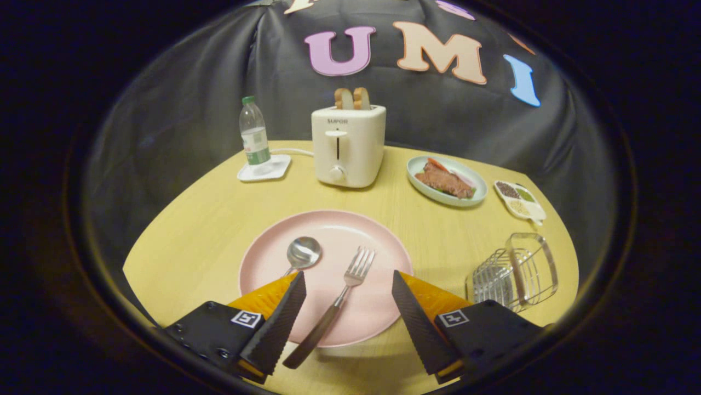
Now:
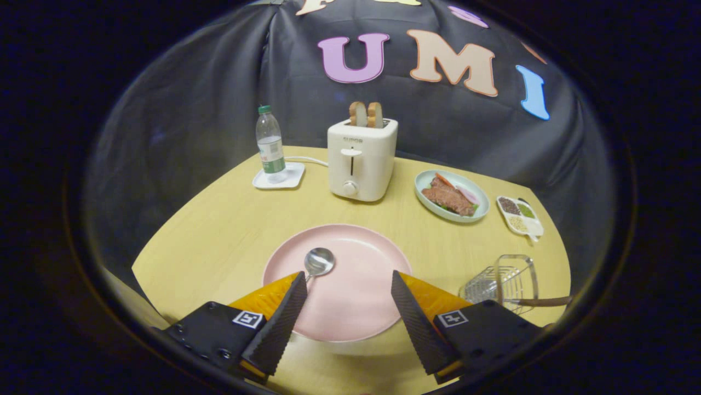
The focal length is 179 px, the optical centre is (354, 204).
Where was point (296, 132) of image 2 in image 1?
[283, 127]
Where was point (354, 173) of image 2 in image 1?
[340, 157]
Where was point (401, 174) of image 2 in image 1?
[392, 160]
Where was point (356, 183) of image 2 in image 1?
[343, 167]
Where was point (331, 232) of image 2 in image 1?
[317, 220]
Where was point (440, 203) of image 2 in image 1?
[435, 187]
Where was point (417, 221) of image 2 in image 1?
[412, 206]
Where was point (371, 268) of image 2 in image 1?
[363, 258]
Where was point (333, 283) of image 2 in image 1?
[322, 276]
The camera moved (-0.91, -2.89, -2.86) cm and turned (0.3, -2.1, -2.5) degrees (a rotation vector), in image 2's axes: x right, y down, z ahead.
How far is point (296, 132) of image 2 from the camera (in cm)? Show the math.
In image 1: (283, 127)
Lens distortion: too large to triangulate
Estimated depth: about 77.2 cm
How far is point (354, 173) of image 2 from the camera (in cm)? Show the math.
In image 1: (340, 157)
Lens distortion: too large to triangulate
Estimated depth: about 35.5 cm
